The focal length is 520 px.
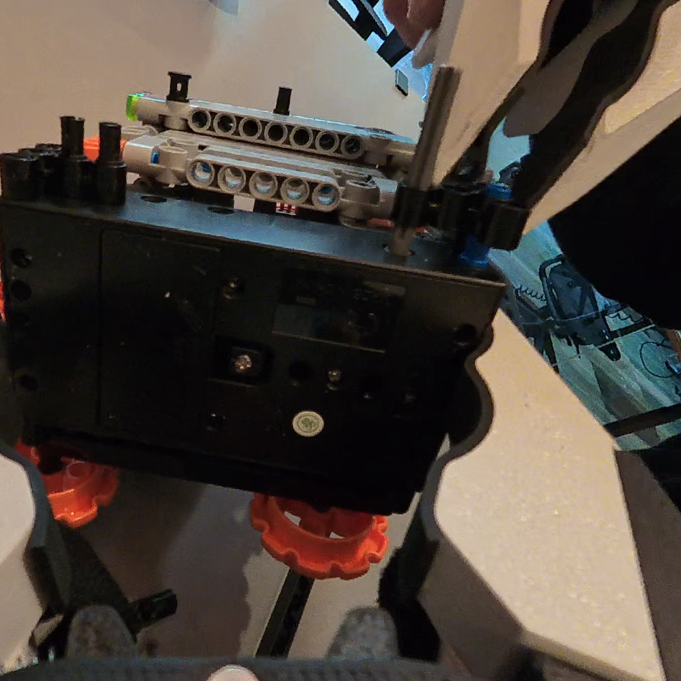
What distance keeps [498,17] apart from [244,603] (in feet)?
0.624

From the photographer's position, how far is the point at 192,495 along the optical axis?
0.625 feet

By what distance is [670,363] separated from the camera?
165.74 inches

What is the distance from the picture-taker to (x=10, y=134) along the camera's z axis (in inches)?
7.79

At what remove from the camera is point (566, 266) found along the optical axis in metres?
3.564

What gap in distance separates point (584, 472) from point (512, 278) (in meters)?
3.861

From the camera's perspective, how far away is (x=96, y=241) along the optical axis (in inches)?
3.77

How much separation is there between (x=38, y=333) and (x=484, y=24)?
0.111 m

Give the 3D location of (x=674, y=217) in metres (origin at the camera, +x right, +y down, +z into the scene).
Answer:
(0.179, -0.068, 0.334)

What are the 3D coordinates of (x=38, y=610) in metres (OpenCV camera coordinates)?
(-0.043, 0.038, 0.065)

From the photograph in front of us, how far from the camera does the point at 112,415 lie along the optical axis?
11.3cm

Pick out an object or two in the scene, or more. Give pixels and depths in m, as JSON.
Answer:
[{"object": "grey tabletop", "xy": [34, 9], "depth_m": 0.242}, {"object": "black motor block", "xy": [240, 328], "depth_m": 0.108}]

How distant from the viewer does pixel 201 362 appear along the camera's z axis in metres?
0.110

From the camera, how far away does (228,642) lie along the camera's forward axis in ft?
0.579

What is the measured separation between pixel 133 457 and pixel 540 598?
9.0cm
